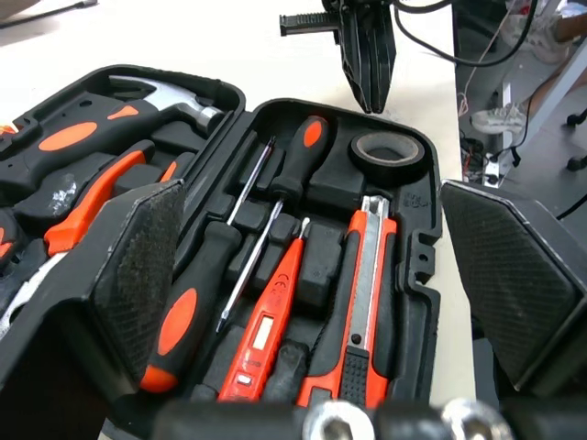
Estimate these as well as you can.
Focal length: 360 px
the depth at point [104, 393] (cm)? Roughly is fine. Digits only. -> 6
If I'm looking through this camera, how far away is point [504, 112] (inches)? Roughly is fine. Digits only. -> 48
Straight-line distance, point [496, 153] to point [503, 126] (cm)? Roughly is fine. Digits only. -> 9
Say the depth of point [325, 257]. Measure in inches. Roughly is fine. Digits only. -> 8
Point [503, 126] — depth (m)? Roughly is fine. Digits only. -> 1.23
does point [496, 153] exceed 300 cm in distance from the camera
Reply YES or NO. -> NO
